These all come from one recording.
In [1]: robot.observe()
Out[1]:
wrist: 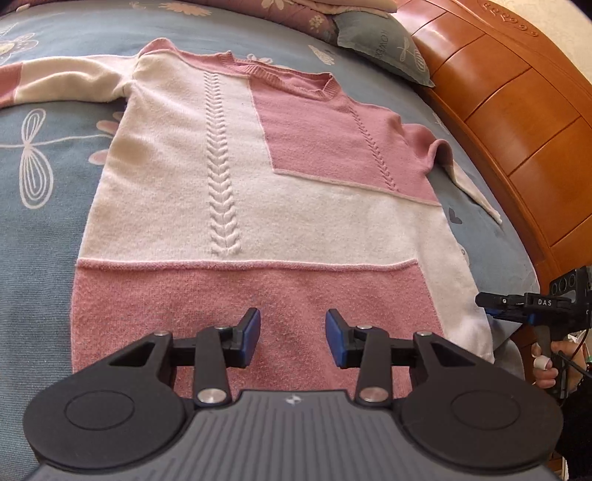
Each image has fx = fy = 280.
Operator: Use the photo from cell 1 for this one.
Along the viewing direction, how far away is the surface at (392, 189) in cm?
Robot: Approximately 33.8 cm.
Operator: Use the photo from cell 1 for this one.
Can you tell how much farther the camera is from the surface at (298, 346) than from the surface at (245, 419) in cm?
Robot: 12.5 cm farther.
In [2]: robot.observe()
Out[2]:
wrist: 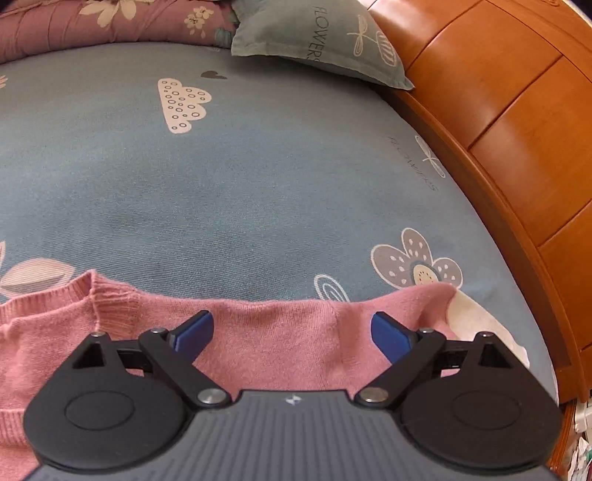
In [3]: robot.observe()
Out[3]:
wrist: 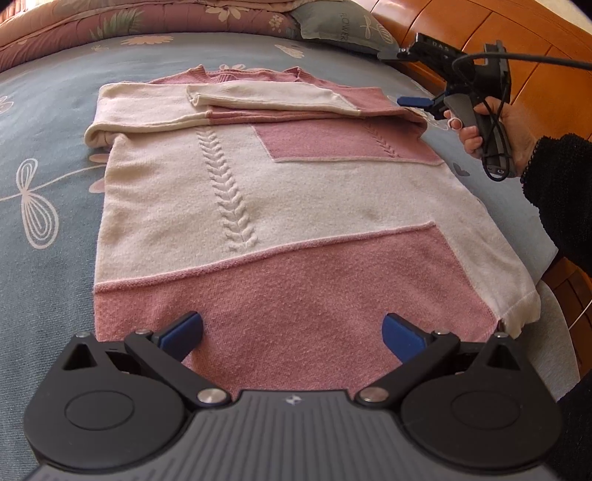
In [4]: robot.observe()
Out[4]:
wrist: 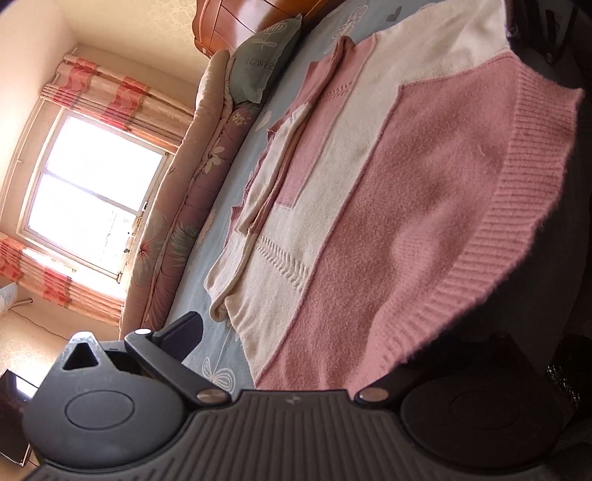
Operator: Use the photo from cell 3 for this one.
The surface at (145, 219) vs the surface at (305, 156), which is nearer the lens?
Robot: I'd say the surface at (145, 219).
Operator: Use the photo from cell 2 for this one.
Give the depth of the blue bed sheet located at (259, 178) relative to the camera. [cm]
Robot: The depth is 26.2 cm.
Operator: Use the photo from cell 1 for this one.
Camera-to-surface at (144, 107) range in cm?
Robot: About 20.5 cm from the camera.
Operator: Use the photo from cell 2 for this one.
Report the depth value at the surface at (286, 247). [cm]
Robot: Roughly 23.1 cm.
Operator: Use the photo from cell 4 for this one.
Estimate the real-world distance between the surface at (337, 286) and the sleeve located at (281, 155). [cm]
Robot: Around 25.9 cm, point to point.
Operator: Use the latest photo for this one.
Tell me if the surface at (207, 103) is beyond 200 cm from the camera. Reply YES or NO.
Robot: NO.
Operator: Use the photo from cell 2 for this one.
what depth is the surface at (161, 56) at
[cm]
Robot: About 33.5 cm.
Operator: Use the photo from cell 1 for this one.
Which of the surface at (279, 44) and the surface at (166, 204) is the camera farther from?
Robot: It would be the surface at (279, 44).
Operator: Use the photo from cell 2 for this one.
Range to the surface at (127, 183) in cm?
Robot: Roughly 19.5 cm from the viewpoint.
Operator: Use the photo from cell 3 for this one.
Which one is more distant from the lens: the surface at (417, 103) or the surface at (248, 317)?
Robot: The surface at (417, 103), it's more distant.
